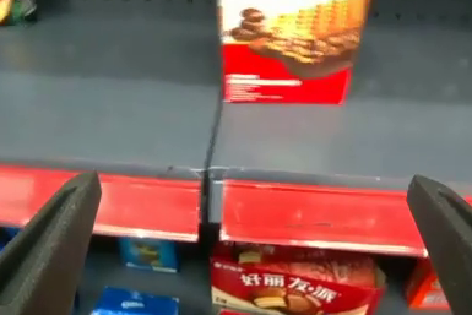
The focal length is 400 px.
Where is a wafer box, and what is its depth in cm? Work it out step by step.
Pixel: (292, 17)
Edge pixels: (222, 40), (361, 40)
Size in pixels = 361 - 222 = 139 px
Real size ~ 10.3 cm
Depth = focal length * real size / size in pixels = 400 * 10.3 / 139 = 29.6 cm
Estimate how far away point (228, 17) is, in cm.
29.1
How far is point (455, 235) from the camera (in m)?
0.096
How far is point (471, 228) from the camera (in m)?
0.098
